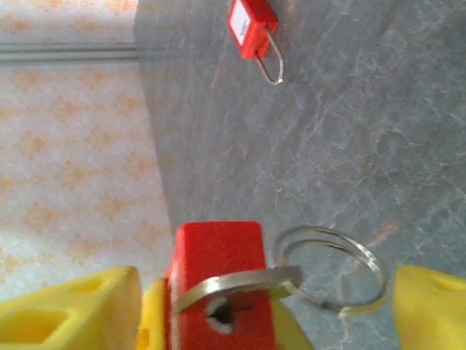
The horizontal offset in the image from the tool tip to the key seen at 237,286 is 0.6 cm to the left.
